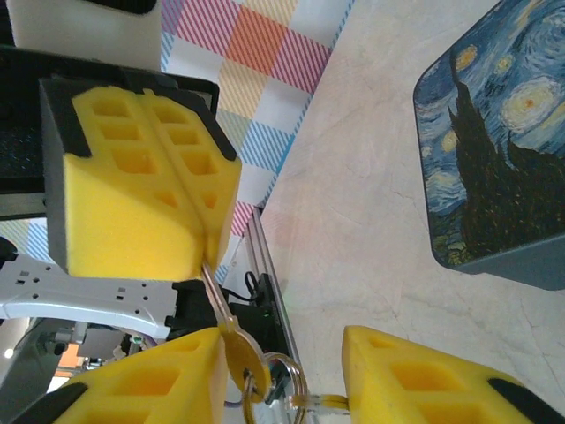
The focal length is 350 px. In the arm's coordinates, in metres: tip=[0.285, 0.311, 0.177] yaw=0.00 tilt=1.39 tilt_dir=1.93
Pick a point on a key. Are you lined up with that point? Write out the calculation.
Key: at (244, 353)
Spot straight below the gripper: (283, 344)
Error right in the picture ≈ -0.001 m
Error up in the picture ≈ -0.004 m
Picture right, in the arm's axes = (cos(yaw), sin(yaw)) = (cos(0.00), sin(0.00)) = (1.000, 0.000)
Picture up, in the arm's axes = (-sin(yaw), cos(yaw)) = (0.000, 1.000)
Move = error right × picture right + error up × picture up = -0.001 × (1.000, 0.000) + (-0.004) × (0.000, 1.000) = (-0.001, -0.004) m
New position = tip + move = (0.285, 0.311) + (-0.001, -0.004) = (0.284, 0.307) m
Length of the move = √((-0.001)² + (-0.004)²) = 0.004 m
Lined up (within 0.02 m)? 0.004 < 0.02, so yes
